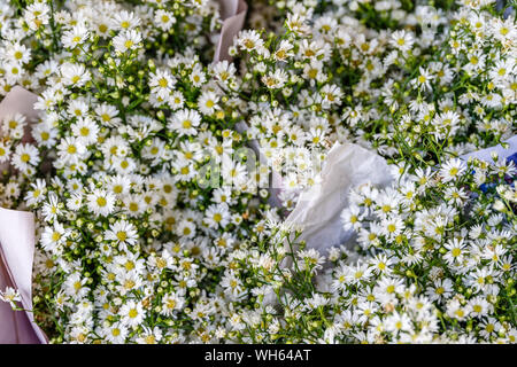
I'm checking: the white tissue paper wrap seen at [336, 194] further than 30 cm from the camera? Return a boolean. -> true
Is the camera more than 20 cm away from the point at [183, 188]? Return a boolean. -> true
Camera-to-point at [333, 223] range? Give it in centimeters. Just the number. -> 45.2
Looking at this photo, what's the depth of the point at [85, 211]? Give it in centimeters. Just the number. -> 43.6
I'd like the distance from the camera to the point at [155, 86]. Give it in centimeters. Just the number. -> 44.1
